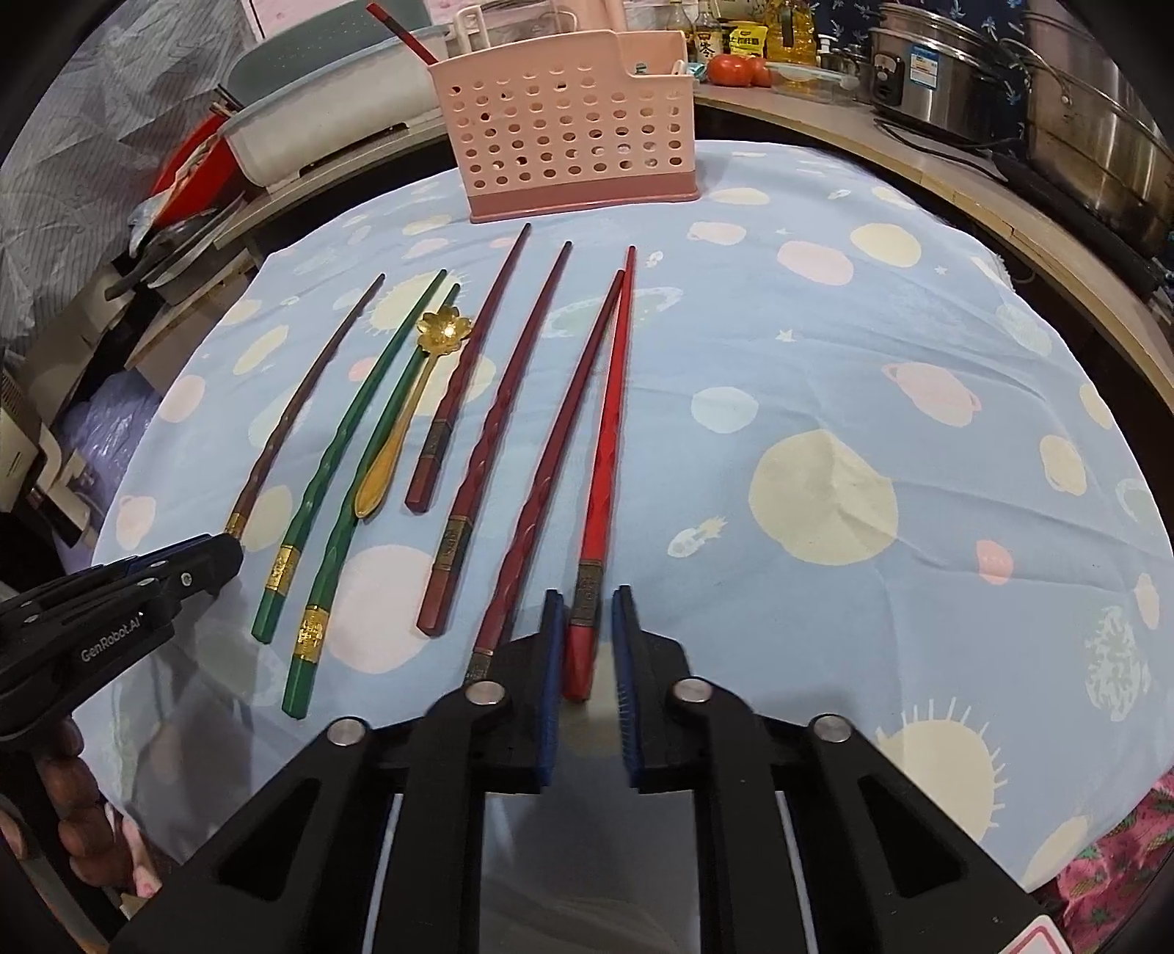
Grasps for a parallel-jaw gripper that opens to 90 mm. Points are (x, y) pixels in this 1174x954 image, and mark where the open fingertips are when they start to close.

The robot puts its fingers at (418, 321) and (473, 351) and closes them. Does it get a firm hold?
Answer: Yes

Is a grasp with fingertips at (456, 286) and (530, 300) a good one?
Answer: No

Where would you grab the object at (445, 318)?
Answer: [[414, 321], [478, 349]]

